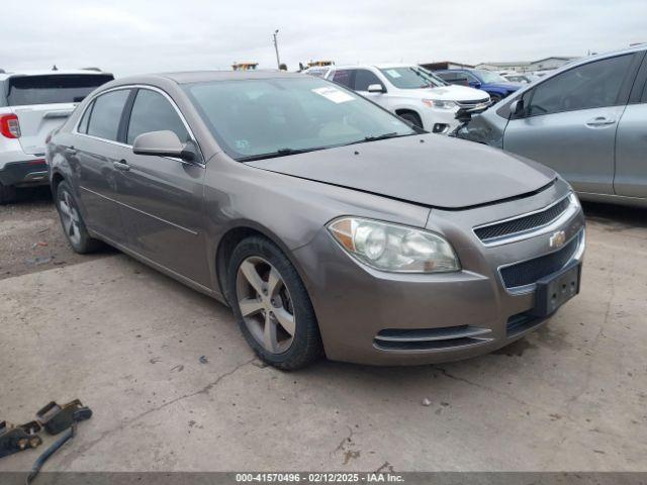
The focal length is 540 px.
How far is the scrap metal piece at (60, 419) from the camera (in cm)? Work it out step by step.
Edges: (43, 430), (89, 407)
Real size ≈ 23.8 cm
Apparent size = √((89 - 43)² + (430 - 407)²) = 51 px
Depth = focal length · real size / apparent size = 540 · 23.8 / 51 = 252.0 cm
